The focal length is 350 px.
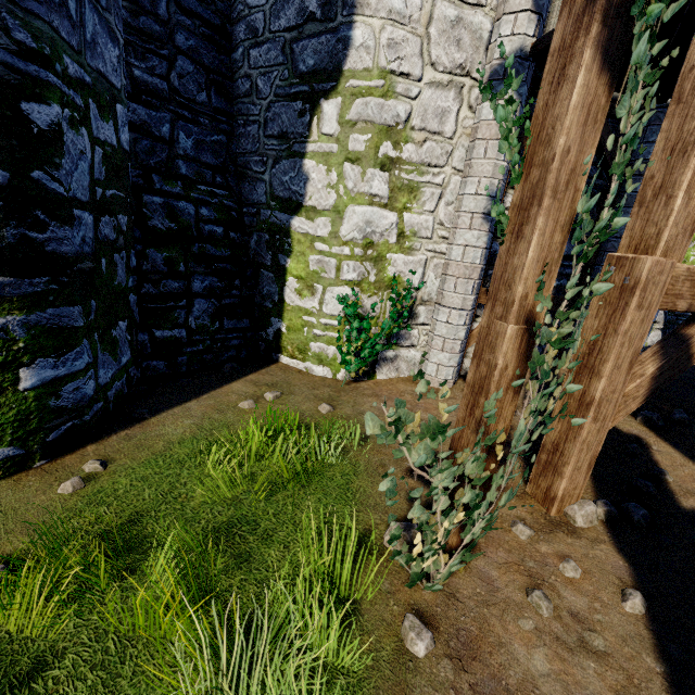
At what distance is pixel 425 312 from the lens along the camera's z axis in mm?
6184

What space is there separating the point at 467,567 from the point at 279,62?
7155mm

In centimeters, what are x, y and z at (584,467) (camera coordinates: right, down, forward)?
(229, 116, 335)

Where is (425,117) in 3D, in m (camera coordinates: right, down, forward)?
(1.15, -3.41, 5.15)

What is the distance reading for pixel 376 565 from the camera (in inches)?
110

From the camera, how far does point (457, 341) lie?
19.2ft

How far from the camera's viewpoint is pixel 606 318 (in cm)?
304

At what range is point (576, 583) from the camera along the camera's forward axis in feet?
9.23

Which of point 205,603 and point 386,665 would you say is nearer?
point 386,665

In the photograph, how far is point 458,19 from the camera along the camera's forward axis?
190 inches

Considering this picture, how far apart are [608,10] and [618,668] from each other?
3920 millimetres

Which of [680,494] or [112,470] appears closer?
[112,470]

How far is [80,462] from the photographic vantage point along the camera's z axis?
3459mm

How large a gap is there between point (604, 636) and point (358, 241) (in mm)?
5121

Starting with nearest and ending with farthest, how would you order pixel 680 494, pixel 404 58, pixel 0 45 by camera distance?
pixel 0 45
pixel 680 494
pixel 404 58

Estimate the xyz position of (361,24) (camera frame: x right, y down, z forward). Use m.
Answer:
(0.19, -4.42, 4.75)

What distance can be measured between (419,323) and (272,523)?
167 inches

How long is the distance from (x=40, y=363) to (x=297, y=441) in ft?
8.68

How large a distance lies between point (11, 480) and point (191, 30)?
681 centimetres

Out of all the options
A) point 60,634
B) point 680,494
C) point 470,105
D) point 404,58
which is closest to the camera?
point 60,634

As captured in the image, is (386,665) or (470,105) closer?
(386,665)

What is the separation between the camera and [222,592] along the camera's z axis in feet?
8.00

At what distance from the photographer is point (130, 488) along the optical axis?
10.6 feet
